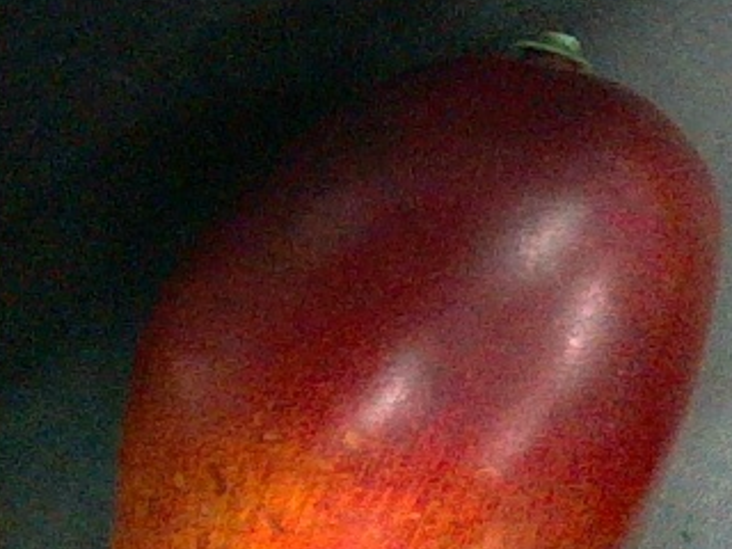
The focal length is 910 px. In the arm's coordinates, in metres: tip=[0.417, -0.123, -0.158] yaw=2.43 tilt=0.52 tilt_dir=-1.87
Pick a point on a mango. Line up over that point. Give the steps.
Mango: at (415, 433)
Where the gripper would land: (371, 508)
Gap right in the picture ≈ 0.005 m
Gap up in the picture ≈ 0.011 m
Picture right, in the arm's axes = (cos(yaw), sin(yaw)) = (cos(2.43), sin(2.43)) = (-0.757, 0.653)
Picture up, in the arm's axes = (-sin(yaw), cos(yaw)) = (-0.653, -0.757)
Move = gap right × picture right + gap up × picture up = 0.005 × (-0.757, 0.653) + 0.011 × (-0.653, -0.757) = (-0.011, -0.005) m
New position = tip + move = (0.417, -0.123) + (-0.011, -0.005) = (0.406, -0.128) m
Distance to move = √((-0.011)² + (-0.005)²) = 0.012 m
Lined up already (within 0.02 m)? 0.012 < 0.02, so yes
